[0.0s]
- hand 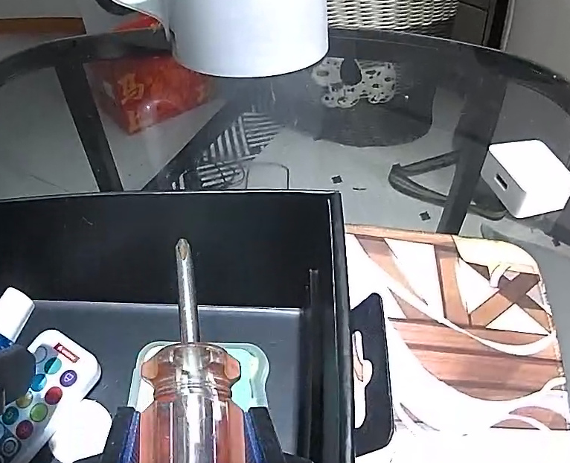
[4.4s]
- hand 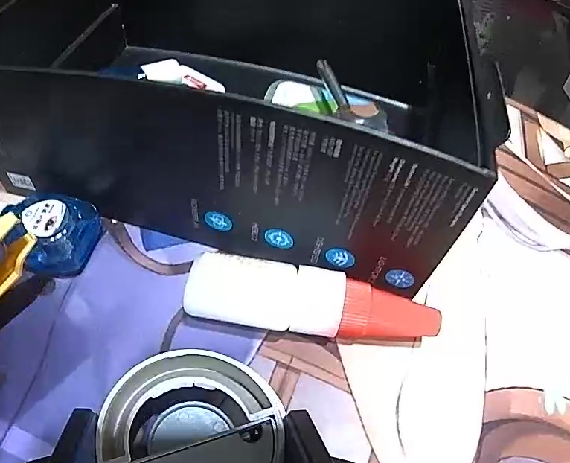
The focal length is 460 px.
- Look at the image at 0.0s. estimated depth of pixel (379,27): 79.9 cm
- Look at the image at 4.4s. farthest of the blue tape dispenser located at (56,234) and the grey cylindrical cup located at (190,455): the blue tape dispenser
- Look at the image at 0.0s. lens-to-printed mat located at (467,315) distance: 21.2 cm
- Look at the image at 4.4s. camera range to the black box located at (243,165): 12.8 cm
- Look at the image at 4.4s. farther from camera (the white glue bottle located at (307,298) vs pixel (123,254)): pixel (123,254)
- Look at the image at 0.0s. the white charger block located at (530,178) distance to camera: 25.9 cm
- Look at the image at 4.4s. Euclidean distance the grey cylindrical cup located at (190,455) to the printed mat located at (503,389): 11.8 cm
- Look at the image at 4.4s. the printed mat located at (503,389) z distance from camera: 15.1 cm
